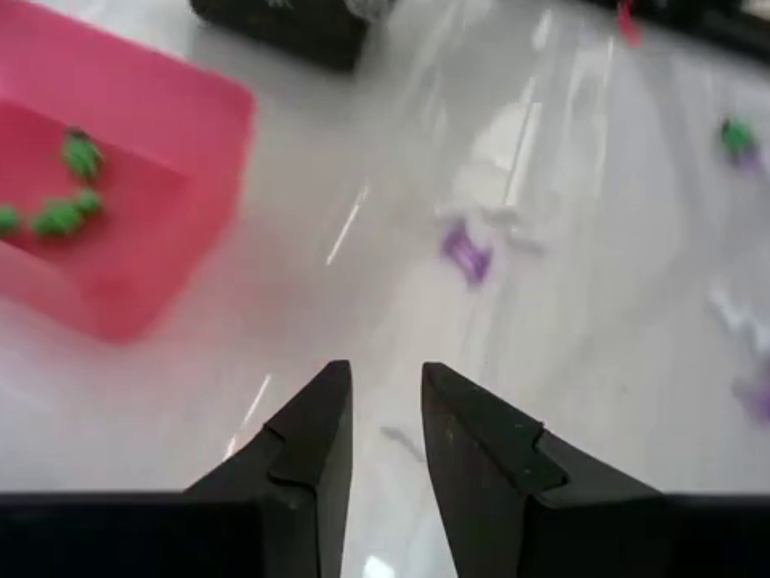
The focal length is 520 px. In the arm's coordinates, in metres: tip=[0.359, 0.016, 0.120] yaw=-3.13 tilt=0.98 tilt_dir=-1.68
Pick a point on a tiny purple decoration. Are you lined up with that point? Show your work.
Tiny purple decoration: pixel (470, 257)
Going straight down, the gripper lands at: (315, 517)
Offset right in the image ≈ 0.084 m
Offset up in the image ≈ 0.141 m
Image right, in the arm's axes = (cos(yaw), sin(yaw)) = (cos(-3.13), sin(-3.13)) = (-1.000, -0.012)
Image up, in the arm's axes = (-sin(yaw), cos(yaw)) = (0.012, -1.000)
Move = offset right × image right + offset up × image up = 0.084 × (-1.000, -0.012) + 0.141 × (0.012, -1.000) = (-0.082, -0.142) m
New position = tip + move = (0.359, 0.016) + (-0.082, -0.142) = (0.277, -0.126) m
Distance to move = √((-0.082)² + (-0.142)²) = 0.164 m
Lined up (within 0.02 m)? 0.164 ≥ 0.02, so no
